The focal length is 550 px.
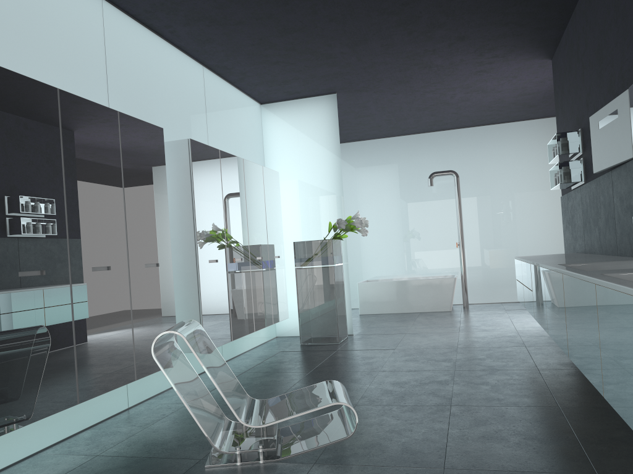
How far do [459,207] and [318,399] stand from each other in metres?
8.11

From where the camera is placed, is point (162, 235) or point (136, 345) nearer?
point (136, 345)

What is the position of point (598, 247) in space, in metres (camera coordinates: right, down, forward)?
(2.90, -0.02, 5.63)

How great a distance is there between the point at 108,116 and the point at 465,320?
6815 mm

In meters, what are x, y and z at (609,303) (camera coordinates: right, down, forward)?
(1.24, 0.23, 2.32)

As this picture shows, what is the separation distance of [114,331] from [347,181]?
28.7ft

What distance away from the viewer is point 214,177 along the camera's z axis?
6128 millimetres

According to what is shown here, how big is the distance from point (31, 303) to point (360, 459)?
2.28 metres

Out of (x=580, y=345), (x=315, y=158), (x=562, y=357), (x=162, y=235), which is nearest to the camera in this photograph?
(x=580, y=345)

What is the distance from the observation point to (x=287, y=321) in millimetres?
8777

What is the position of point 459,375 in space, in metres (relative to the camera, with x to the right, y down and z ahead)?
(1.41, 1.25, 5.39)

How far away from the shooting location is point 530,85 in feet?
29.1

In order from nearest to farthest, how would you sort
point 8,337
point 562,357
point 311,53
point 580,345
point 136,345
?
point 580,345 → point 8,337 → point 136,345 → point 562,357 → point 311,53

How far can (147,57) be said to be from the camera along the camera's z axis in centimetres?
571

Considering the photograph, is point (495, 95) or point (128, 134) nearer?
point (128, 134)

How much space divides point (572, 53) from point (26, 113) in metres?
5.74

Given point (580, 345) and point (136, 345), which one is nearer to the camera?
point (580, 345)

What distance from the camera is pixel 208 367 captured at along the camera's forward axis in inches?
137

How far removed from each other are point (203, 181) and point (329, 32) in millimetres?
2226

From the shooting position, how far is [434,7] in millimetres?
5747

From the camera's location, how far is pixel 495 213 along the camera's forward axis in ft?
37.9

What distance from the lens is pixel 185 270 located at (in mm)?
5675

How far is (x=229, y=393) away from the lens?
11.8 ft
